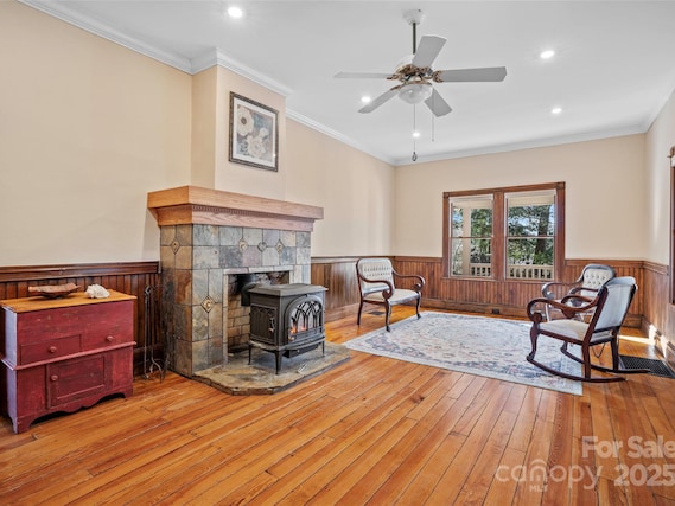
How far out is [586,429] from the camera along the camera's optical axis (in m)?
2.43

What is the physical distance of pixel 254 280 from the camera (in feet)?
12.7

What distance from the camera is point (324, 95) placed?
4.38 metres

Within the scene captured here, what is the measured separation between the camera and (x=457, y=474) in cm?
194

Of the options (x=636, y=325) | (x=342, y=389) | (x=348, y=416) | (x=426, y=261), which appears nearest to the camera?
(x=348, y=416)

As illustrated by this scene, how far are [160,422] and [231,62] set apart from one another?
3194mm

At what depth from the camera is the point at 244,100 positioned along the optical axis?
12.2 ft

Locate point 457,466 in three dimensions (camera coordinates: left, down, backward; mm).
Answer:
(-647, 1158, -2009)

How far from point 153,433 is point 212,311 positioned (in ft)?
3.92

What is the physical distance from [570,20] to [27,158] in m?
4.27

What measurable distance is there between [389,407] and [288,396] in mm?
781

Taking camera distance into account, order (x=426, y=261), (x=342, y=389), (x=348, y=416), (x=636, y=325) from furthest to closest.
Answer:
(x=426, y=261) > (x=636, y=325) > (x=342, y=389) > (x=348, y=416)

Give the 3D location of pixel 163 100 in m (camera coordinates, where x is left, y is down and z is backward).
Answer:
(1.66, -1.46, -3.43)

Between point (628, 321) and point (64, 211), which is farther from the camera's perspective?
point (628, 321)

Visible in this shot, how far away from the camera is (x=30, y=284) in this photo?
8.68 feet

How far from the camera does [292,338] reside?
331cm

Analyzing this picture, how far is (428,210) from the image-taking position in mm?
7314

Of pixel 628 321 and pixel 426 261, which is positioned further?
pixel 426 261

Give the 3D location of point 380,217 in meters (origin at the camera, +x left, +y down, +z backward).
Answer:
(-0.82, -0.70, -7.17)

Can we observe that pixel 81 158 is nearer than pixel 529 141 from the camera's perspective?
Yes

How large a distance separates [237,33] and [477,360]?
383 centimetres

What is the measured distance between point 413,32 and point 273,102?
171 centimetres

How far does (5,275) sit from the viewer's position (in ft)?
8.19
